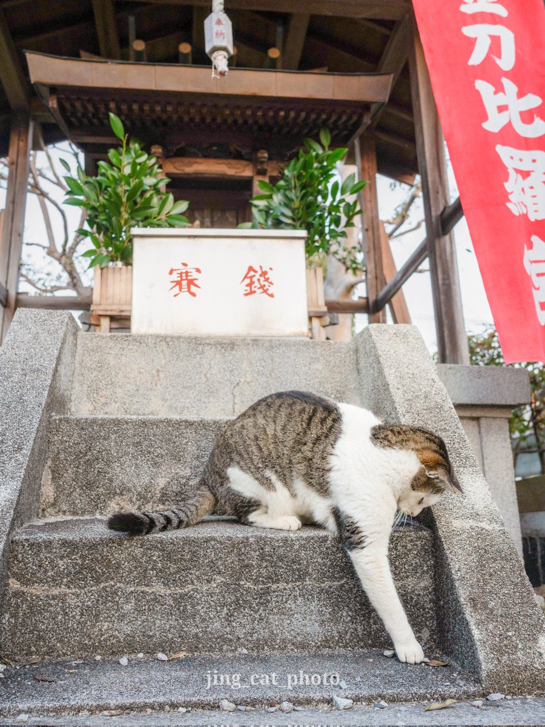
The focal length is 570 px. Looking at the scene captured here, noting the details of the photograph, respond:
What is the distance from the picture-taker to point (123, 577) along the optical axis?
1.94m

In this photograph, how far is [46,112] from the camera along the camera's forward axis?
7492mm

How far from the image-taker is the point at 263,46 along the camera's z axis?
296 inches

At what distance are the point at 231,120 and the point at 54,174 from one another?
7.84 meters

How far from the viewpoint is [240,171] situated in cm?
730

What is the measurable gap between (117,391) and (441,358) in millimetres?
2874

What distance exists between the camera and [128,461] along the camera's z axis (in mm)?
2580

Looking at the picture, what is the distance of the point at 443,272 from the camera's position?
4.98m

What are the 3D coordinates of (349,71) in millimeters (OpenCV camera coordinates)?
(1000, -3775, 7418)

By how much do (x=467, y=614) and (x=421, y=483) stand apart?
0.44 m

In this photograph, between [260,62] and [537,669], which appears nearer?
[537,669]

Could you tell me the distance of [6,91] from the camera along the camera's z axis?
6.80 meters

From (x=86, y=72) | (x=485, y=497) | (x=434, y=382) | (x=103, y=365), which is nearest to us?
(x=485, y=497)

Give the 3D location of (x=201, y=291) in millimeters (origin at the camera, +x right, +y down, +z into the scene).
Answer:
(-480, -484, 3861)

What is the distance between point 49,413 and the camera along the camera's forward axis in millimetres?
2613

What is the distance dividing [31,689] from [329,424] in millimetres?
1366

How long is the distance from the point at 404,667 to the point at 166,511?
1.00 m

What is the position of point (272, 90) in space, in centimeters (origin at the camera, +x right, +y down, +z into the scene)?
(0, -272, 571)

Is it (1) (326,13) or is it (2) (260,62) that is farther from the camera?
(2) (260,62)

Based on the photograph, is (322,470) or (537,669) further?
(322,470)

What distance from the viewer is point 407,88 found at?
280 inches

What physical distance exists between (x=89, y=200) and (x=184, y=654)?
157 inches

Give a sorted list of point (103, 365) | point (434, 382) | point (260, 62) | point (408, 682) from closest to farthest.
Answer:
1. point (408, 682)
2. point (434, 382)
3. point (103, 365)
4. point (260, 62)
